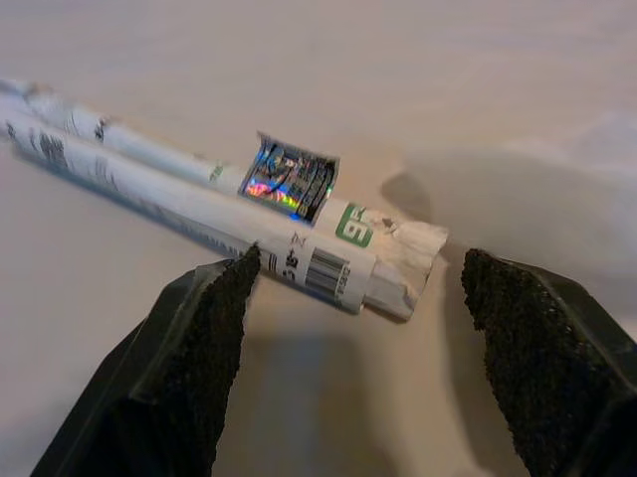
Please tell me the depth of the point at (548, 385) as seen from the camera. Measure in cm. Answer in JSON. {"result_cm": 7}
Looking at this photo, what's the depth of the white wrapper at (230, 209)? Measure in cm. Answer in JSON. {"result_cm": 11}
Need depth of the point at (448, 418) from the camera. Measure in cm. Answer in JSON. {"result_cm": 9}
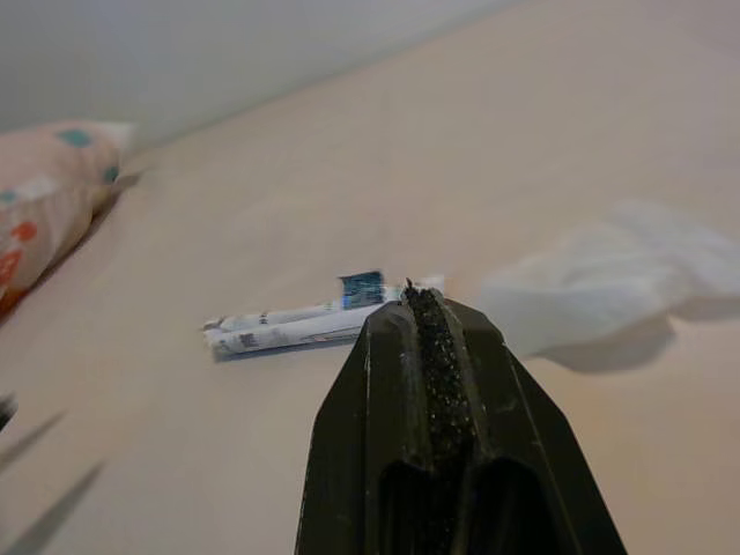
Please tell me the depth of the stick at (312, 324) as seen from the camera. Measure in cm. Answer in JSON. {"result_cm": 26}
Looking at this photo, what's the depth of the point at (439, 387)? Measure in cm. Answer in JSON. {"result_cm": 7}
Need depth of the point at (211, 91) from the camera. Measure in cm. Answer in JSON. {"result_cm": 91}
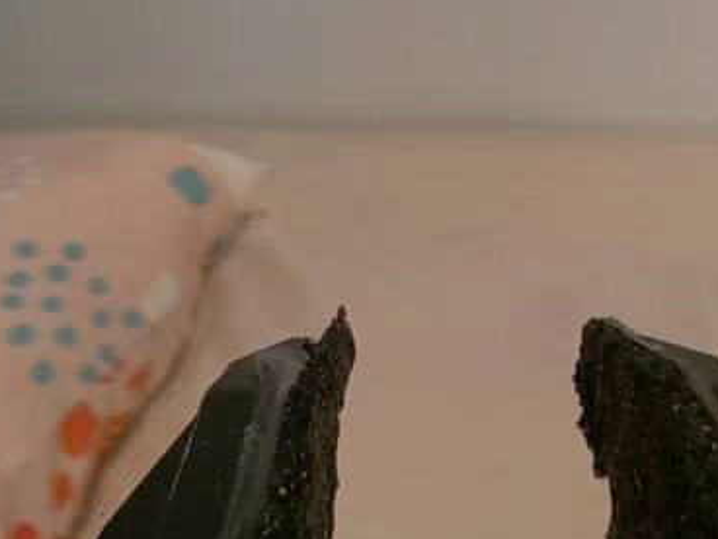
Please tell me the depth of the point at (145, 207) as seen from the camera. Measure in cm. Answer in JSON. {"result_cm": 61}
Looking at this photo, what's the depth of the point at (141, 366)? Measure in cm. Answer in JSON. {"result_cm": 55}
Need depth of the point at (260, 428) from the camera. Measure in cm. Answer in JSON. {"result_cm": 7}
